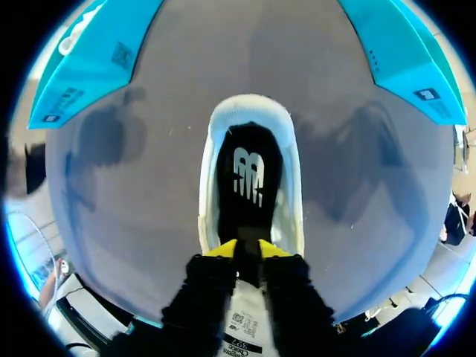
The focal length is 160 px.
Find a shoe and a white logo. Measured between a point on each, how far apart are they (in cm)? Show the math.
Shoe: pixel (250, 200), depth: about 15.5 cm
White logo: pixel (248, 165), depth: about 14.6 cm
Gap across the image: about 3.4 cm
Depth gap = 15.5 - 14.6 = 0.9 cm
Straight-line distance = sqrt(gap across the image^2 + depth gap^2) = sqrt(3.4^2 + 0.9^2) = 3.5 cm
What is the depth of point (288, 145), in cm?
8.9
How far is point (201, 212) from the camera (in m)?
0.111
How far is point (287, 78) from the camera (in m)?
0.167
